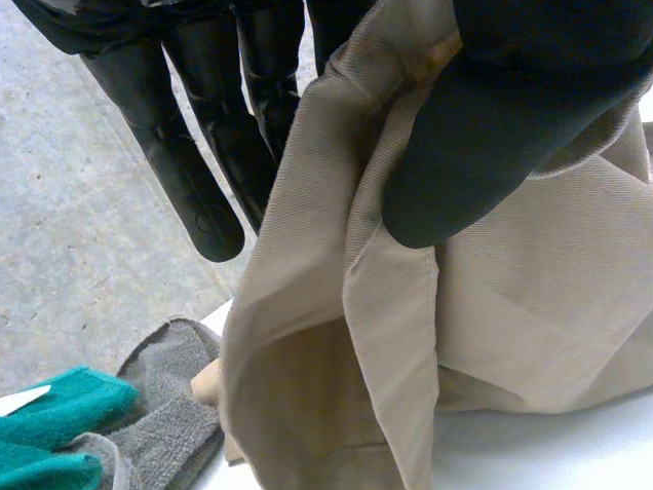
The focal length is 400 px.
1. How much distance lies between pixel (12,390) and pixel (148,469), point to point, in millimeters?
I get 449 millimeters.
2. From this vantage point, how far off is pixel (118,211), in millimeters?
It's roughly 634 millimeters from the lens.
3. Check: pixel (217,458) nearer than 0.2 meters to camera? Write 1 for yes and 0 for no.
0
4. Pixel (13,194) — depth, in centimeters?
Looks like 57 centimeters.
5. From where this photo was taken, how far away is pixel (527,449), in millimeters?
The depth is 204 millimeters.
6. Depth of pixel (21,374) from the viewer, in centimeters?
Approximately 57 centimeters.
